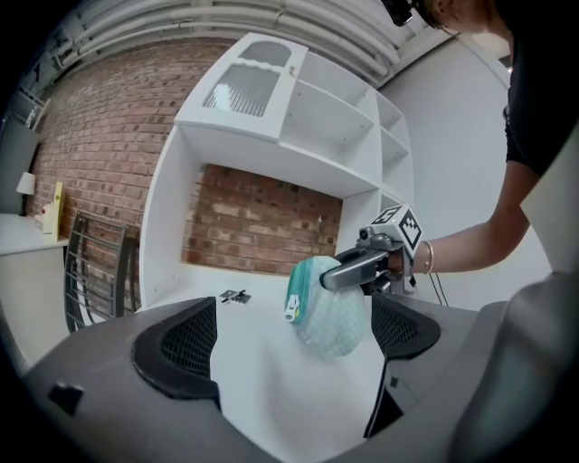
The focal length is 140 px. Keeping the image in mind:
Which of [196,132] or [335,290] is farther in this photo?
[196,132]

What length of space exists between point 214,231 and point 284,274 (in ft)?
1.304

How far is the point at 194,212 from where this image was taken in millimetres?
532

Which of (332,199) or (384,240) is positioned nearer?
(384,240)

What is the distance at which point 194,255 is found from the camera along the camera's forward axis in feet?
1.759

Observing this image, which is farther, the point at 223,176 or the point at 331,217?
the point at 331,217

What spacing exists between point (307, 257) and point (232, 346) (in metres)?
0.545

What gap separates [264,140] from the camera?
1.079 ft

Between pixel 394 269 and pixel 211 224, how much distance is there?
0.659 m

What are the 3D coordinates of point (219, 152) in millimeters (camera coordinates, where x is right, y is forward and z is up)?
(-263, 404, 274)

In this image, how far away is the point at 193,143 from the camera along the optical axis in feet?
1.124

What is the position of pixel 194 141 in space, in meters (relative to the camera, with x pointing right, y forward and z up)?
(-0.318, 0.333, 0.286)

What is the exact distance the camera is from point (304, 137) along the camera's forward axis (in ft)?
2.040

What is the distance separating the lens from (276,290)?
0.570 meters

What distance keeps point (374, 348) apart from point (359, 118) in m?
0.856

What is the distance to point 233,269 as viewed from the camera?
1.961ft

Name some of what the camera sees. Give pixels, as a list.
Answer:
- pouch [332, 310]

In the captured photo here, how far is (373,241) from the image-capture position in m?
0.214
